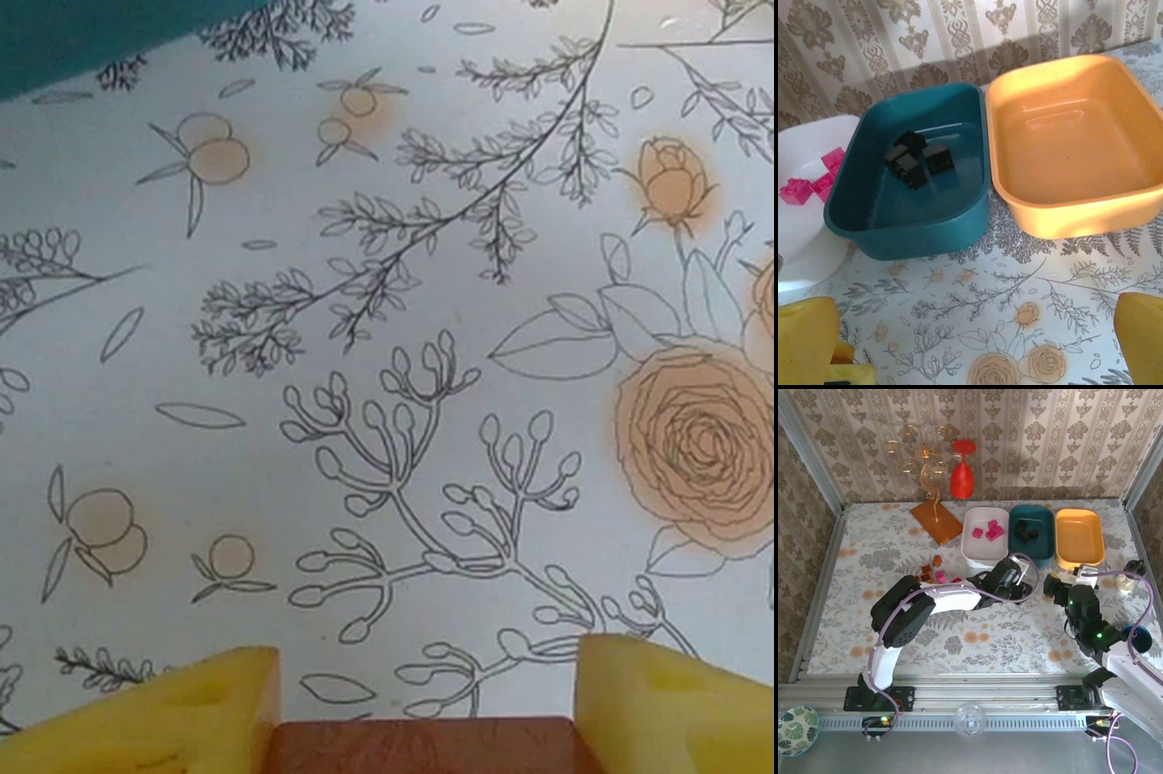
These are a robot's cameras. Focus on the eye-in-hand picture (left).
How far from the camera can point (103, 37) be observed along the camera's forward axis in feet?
0.462

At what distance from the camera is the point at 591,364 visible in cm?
16.3

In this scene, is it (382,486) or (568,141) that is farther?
(568,141)

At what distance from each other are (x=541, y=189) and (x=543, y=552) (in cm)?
7.1

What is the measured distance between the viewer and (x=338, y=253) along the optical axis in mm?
159

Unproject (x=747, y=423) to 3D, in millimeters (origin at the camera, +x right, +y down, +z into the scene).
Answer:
(69, 7, 167)

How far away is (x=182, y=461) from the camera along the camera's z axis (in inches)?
5.54

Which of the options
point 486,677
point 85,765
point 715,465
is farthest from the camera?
point 715,465

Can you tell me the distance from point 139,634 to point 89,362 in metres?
0.043

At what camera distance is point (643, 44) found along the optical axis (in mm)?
192

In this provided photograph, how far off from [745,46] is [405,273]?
106mm

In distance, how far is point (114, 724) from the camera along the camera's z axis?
75mm

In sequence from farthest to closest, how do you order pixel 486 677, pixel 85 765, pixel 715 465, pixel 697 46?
pixel 697 46 → pixel 715 465 → pixel 486 677 → pixel 85 765

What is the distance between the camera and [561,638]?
14.6 cm

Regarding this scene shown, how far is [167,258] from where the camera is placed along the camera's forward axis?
0.494 ft

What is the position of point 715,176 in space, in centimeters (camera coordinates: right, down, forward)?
(7.0, -4.5, 18.5)

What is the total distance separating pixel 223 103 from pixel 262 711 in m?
0.118

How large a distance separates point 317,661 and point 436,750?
0.059 metres

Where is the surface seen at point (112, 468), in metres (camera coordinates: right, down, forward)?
(-0.042, 0.013, 0.138)

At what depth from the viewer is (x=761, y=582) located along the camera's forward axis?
0.157m

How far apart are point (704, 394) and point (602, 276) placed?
30mm

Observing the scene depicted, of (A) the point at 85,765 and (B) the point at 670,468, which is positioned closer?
(A) the point at 85,765

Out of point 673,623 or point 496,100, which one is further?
point 496,100
